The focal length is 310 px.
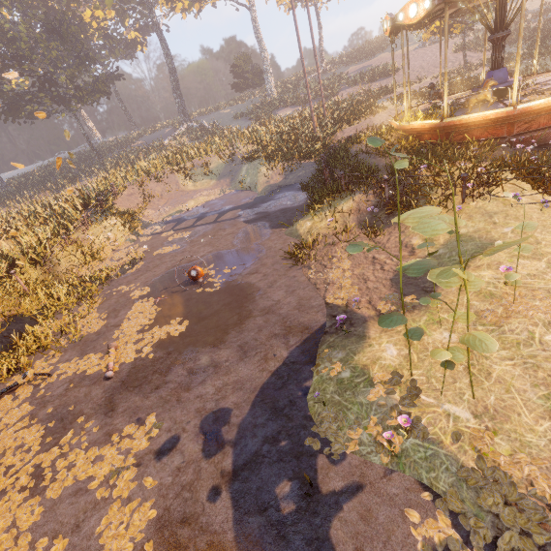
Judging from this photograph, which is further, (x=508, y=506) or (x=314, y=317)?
(x=314, y=317)

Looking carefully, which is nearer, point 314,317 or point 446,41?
point 314,317

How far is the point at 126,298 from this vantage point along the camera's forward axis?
9.73 metres

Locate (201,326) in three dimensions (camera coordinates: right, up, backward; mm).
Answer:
(-1762, -1220, -7310)

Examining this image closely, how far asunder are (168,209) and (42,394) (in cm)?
1333

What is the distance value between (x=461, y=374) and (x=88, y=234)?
54.5 feet

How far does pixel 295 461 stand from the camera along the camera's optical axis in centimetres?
408

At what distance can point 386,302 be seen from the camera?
20.2 feet

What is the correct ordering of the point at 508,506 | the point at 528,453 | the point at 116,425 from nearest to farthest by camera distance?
the point at 508,506 < the point at 528,453 < the point at 116,425

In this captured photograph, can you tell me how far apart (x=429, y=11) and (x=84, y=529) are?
1511 centimetres

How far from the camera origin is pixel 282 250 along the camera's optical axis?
30.1 ft

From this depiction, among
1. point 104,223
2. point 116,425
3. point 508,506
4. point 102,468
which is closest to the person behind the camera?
point 508,506

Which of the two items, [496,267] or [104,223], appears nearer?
[496,267]

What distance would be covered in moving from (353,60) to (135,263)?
4794 cm

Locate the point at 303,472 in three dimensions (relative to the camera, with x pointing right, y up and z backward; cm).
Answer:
(35, -250, -394)

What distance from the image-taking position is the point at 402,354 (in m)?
4.95

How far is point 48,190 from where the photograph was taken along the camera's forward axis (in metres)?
35.8

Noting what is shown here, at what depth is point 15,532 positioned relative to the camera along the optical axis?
13.6 ft

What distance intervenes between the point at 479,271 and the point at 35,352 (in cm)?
1086

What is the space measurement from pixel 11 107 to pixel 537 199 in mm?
45274

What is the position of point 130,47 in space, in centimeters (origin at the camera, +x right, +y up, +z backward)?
(-2246, 3507, -4723)

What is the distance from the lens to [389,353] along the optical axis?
5.05 metres

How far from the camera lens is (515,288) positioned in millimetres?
4715
